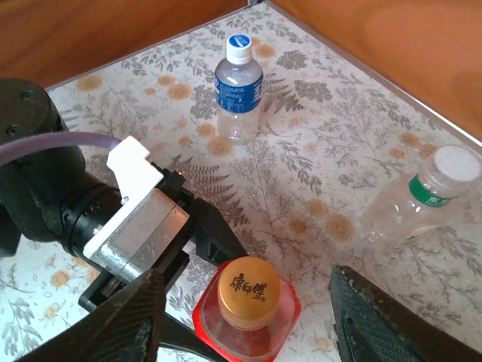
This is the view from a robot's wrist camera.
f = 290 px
Input: If this picture were rotated 90 degrees clockwise, which of the blue label at <239, 90> or the orange cap at <249, 290> would be further left?
A) the blue label
B) the orange cap
Output: B) the orange cap
Input: Rebuilding this photo as paper cutout layers, should the blue label at <239, 90> be placed in front of the white cap at <456, 164>?
A) no
B) yes
Output: A) no
Input: Should the photographer's focus distance for the orange cap at <249, 290> be set nearer or farther compared with that for the white cap at <456, 164>?
A) nearer
B) farther
Output: A) nearer
Input: To make 'the orange cap at <249, 290> is ___ the camera than the blue label at <239, 90>' true, which would you put in the blank, closer to or farther from?
A) closer to
B) farther from
Output: A) closer to
Input: With pixel rows counted downward from the top edge, which has the smaller row number, the white cap at <456, 164> or the blue label at <239, 90>?
A) the white cap
B) the blue label
Output: B) the blue label
